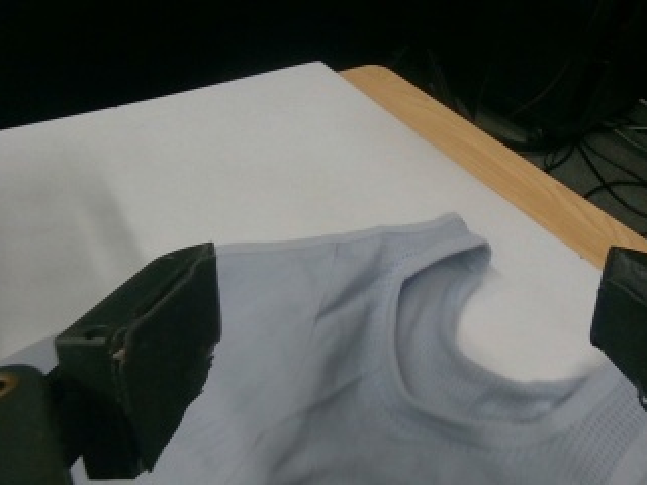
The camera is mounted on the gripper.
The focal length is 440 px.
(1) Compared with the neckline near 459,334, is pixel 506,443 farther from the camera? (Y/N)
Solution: N
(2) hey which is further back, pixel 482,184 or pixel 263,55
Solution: Pixel 263,55 sits farther back.
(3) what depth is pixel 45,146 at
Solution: Depth: 42.1 cm.
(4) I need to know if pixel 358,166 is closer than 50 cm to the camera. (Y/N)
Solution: Y
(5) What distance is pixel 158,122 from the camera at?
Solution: Somewhere near 45.7 cm.
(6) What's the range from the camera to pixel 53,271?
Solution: It's 31.9 cm away.
